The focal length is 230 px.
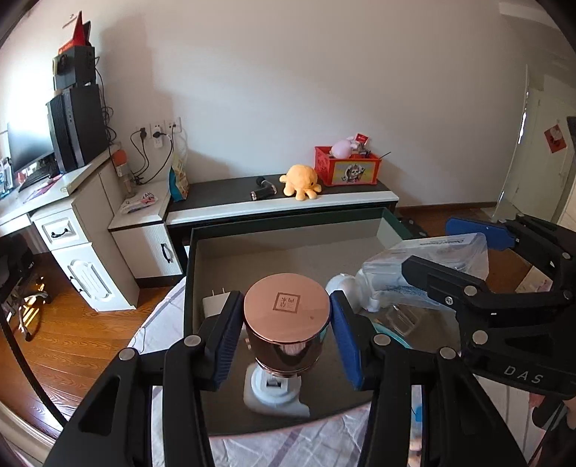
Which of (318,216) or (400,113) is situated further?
(400,113)

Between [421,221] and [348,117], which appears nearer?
[348,117]

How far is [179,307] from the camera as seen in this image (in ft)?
0.80

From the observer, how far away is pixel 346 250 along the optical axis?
1.088 ft

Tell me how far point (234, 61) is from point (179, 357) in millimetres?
1226

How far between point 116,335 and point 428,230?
7.271 ft

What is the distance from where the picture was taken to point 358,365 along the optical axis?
0.219 feet

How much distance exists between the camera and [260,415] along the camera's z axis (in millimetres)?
149

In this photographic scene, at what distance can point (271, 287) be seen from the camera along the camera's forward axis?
99mm

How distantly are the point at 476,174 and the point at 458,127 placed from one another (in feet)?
2.33

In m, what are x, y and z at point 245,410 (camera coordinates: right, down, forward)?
(-0.036, 0.154, 0.153)

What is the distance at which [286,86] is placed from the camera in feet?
3.35

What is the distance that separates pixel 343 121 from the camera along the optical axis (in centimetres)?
120.8

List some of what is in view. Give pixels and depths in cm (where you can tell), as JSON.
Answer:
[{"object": "striped cloth", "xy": [290, 450]}, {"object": "open box", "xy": [290, 225], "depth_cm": 30.7}, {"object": "flosser box", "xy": [420, 248], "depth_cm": 14.2}, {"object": "rose-gold metal canister", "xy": [286, 324], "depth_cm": 8.5}, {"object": "yellow plush", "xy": [303, 181], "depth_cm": 104.9}, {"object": "white plug adapter", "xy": [273, 396], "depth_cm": 13.3}]

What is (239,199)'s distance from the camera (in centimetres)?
106.2

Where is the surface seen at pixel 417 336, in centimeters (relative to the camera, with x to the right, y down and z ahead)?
(14.9, 11.8, 21.4)

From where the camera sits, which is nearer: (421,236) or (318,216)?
(318,216)

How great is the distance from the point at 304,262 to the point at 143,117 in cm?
116.2
